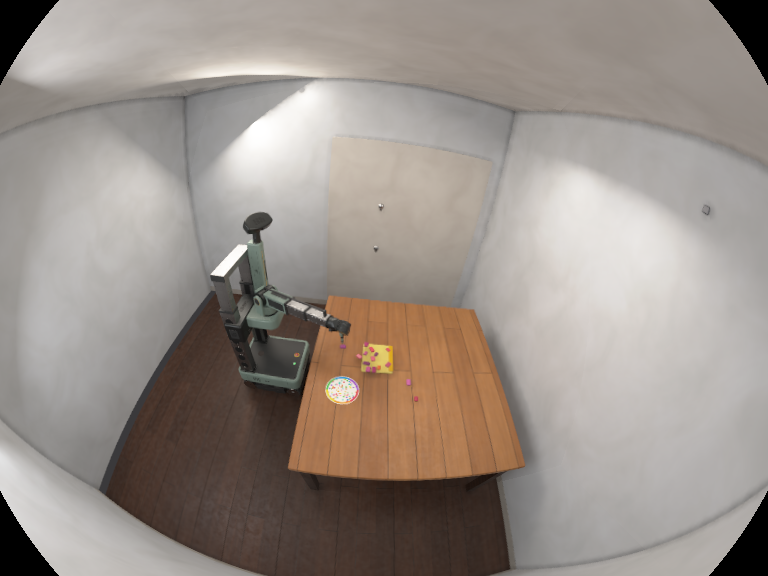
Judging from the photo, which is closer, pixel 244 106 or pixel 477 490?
pixel 477 490

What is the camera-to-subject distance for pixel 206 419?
1.697 metres

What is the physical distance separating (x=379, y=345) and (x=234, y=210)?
213.8cm

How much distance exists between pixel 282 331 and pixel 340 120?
2230 millimetres

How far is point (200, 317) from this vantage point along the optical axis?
8.681 ft

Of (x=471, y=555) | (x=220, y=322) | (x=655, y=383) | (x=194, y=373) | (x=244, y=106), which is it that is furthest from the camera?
(x=220, y=322)

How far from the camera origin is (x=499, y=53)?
0.688 meters

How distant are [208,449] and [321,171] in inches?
104.60

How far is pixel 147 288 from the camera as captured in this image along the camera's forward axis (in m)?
1.814

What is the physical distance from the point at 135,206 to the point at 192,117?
112.0 centimetres

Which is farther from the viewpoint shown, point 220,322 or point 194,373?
point 220,322

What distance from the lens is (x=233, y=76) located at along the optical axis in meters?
1.332

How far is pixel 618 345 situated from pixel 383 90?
247.8 cm

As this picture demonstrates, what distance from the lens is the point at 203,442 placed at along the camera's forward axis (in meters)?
1.522

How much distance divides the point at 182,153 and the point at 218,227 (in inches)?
38.85

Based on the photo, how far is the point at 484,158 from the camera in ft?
7.101

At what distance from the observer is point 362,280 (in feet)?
9.701

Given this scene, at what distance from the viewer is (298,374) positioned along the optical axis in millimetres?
2013

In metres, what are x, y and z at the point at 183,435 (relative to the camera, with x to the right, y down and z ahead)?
(-1.696, 1.248, 1.503)

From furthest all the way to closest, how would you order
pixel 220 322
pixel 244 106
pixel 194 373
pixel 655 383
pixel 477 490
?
pixel 220 322 → pixel 194 373 → pixel 244 106 → pixel 477 490 → pixel 655 383

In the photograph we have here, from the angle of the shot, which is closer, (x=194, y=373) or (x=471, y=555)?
(x=471, y=555)

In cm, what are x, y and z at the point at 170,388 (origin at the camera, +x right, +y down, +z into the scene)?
(-207.1, 97.5, 181.1)

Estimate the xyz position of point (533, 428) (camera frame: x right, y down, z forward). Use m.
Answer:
(1.005, 0.945, 1.384)
